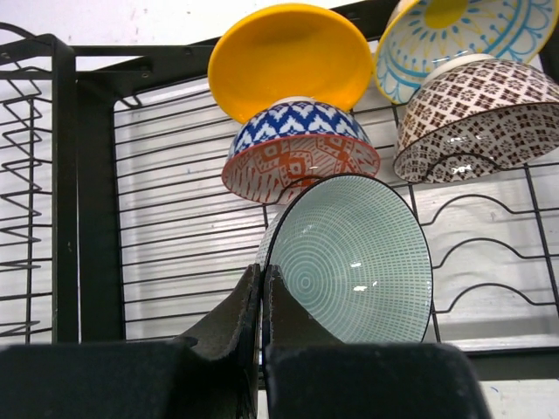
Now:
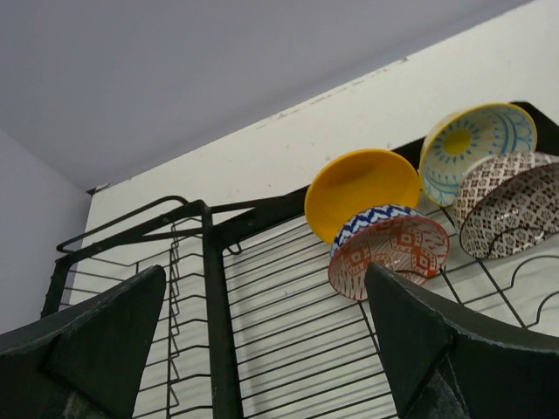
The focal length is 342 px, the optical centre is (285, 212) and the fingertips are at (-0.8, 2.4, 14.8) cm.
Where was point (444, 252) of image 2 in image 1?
[371, 173]
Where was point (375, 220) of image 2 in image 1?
[286, 131]
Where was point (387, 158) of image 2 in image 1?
[335, 24]
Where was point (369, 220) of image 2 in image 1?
[279, 128]
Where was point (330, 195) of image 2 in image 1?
[252, 58]
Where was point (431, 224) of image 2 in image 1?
[362, 144]
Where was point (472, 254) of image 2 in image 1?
[404, 178]
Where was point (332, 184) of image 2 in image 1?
[256, 43]
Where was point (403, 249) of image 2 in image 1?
[330, 151]
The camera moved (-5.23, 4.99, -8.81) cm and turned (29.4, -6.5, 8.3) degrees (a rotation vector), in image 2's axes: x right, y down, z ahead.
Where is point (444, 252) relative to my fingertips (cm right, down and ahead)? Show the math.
In image 1: (371, 173)
Lens distortion: small
Without the rotation = (371, 173) rotated by (-29.4, 6.5, -8.3) degrees = (428, 341)
Disparity in y = 341 − 252 = 89 px
Pixels from centre = 341 − 212 = 129 px
Depth = (focal length × move down − pixels from centre × move ahead) / disparity = (342 × 4.99 − 129 × (-8.81)) / 89 = (1706.58 − (-1136.49)) / 89 = 2843.07 / 89 = 31.9 cm
Right of the camera = (x − centre x) × depth / focal length = (444 − 285) × 31.9 / 342 = 14.8 cm
Down from the camera = (y − centre y) × depth / focal length = (252 − 212) × 31.9 / 342 = 3.7 cm
From the fingertips = (right, down, depth) − fingertips = (14.8, 3.7, 31.9) − (-0.8, 2.4, 14.8) = (15.6, 1.3, 17.1) cm
Is that point where the fingertips would close? no
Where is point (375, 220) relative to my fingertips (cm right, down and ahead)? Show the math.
In image 1: (286, 131)
Lens distortion: small
Without the rotation = (286, 131) rotated by (-29.4, 6.5, -8.3) degrees = (327, 308)
Disparity in y = 308 − 220 = 88 px
Pixels from centre = 308 − 212 = 96 px
Depth = (focal length × move down − pixels from centre × move ahead) / disparity = (342 × 4.99 − 96 × (-8.81)) / 88 = (1706.58 − (-845.76)) / 88 = 2552.34 / 88 = 29.0 cm
Right of the camera = (x − centre x) × depth / focal length = (375 − 285) × 29.0 / 342 = 7.6 cm
Down from the camera = (y − centre y) × depth / focal length = (220 − 212) × 29.0 / 342 = 0.7 cm
From the fingertips = (right, down, depth) − fingertips = (7.6, 0.7, 29.0) − (-0.8, 2.4, 14.8) = (8.4, -1.7, 14.2) cm
Is that point where the fingertips would close? no
